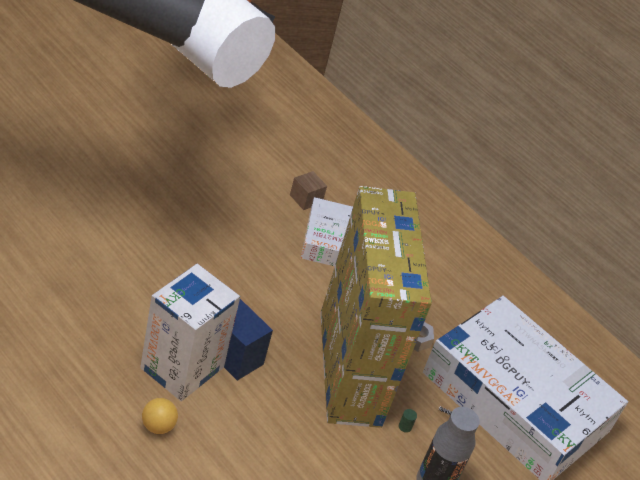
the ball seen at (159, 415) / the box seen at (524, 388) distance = 0.4 metres
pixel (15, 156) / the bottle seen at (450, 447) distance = 0.7 metres
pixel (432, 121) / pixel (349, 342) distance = 1.9 metres
